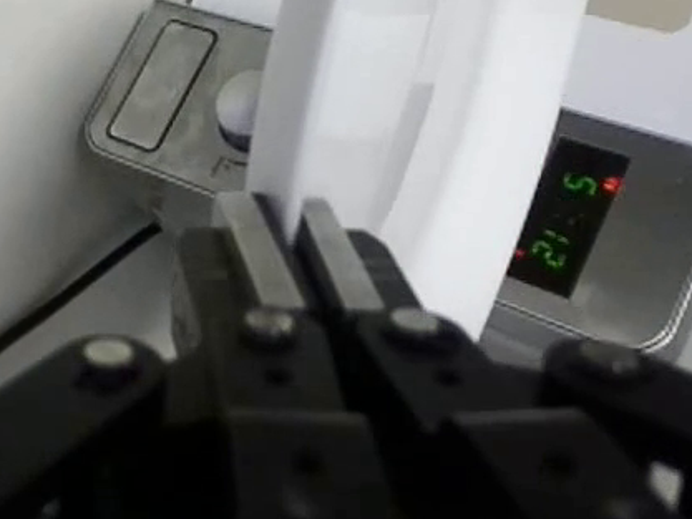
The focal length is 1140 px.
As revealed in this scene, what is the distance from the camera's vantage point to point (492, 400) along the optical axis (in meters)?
0.125

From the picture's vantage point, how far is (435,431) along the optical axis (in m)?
0.116

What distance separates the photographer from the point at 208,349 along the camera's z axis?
5.05 inches

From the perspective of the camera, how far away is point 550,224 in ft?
1.422

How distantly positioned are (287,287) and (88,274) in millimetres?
423

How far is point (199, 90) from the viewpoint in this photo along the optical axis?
48.0cm

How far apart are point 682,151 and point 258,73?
6.06 inches

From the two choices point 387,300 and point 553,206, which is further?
point 553,206

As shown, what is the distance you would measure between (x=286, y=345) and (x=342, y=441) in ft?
0.085

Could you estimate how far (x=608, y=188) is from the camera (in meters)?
0.432

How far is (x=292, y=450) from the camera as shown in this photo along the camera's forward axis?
0.332 feet

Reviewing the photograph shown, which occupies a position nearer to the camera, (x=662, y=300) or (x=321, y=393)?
(x=321, y=393)

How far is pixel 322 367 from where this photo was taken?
0.407ft

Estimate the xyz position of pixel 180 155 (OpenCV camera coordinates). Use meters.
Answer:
(-0.068, -0.043, 0.472)

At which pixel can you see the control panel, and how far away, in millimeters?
(666, 231), 422 millimeters

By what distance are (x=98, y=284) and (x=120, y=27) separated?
0.137m

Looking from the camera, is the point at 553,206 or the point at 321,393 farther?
the point at 553,206

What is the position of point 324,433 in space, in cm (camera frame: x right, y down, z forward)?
(-0.2, 1.5, 10.3)
